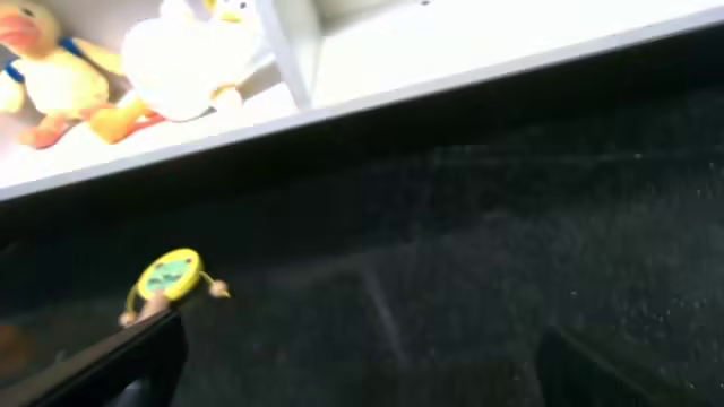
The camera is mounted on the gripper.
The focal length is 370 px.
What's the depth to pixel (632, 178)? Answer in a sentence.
The estimated depth of pixel (632, 178) from the camera is 26.5 cm.
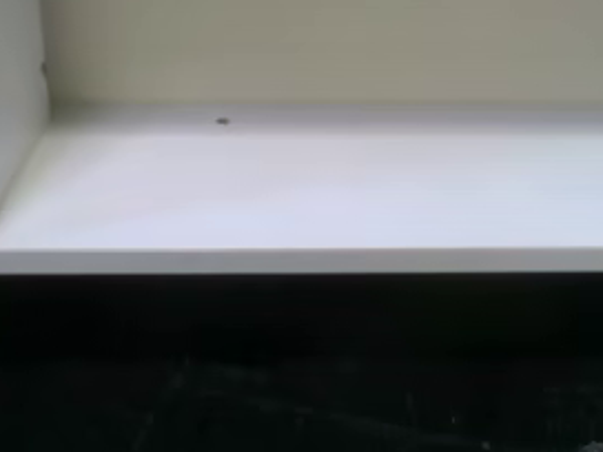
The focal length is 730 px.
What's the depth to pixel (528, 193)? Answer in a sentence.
The estimated depth of pixel (528, 193) from the camera is 38.2 cm.
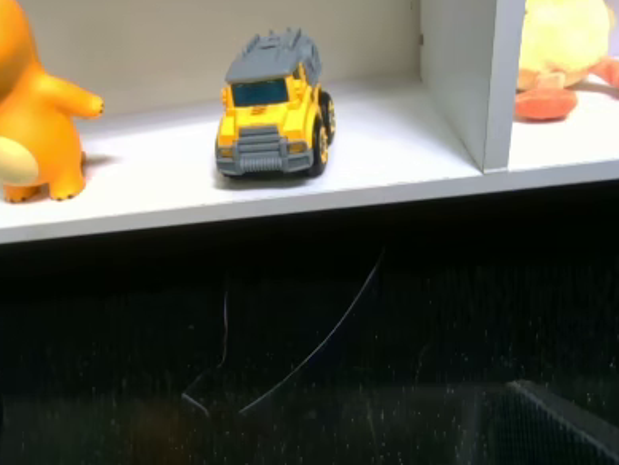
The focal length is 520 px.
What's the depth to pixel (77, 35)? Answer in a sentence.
The estimated depth of pixel (77, 35) from the camera is 43.0 cm.
